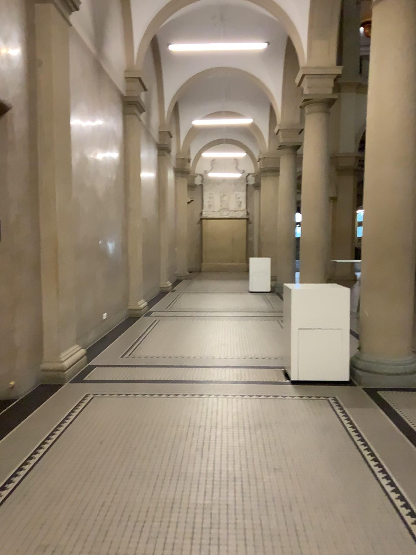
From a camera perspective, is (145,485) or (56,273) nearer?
(145,485)

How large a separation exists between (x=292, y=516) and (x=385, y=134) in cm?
372

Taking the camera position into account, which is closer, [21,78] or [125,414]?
[125,414]

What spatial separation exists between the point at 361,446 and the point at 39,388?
3128 millimetres

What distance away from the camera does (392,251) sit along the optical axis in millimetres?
4738

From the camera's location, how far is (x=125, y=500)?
2.65 meters

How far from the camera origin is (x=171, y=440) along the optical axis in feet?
11.3

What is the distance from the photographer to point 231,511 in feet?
8.32

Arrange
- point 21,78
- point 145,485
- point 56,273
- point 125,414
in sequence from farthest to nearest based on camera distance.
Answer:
point 56,273
point 21,78
point 125,414
point 145,485

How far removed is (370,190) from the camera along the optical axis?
188 inches

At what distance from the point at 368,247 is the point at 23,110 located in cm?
370

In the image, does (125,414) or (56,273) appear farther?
(56,273)

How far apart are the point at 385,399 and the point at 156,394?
84.9 inches

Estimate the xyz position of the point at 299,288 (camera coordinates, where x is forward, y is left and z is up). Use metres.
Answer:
(4.84, -0.95, -0.13)

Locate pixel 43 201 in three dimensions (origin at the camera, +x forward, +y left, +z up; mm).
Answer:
(4887, 1757, 788)

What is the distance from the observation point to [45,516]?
250cm

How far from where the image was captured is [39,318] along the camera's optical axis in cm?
473

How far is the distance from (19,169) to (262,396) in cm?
313

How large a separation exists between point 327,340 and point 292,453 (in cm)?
181

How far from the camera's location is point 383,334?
4.81 metres

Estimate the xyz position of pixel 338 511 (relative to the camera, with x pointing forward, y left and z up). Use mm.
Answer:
(2539, -712, -1299)

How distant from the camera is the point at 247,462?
3.11 metres

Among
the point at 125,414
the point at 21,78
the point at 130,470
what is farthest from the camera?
the point at 21,78
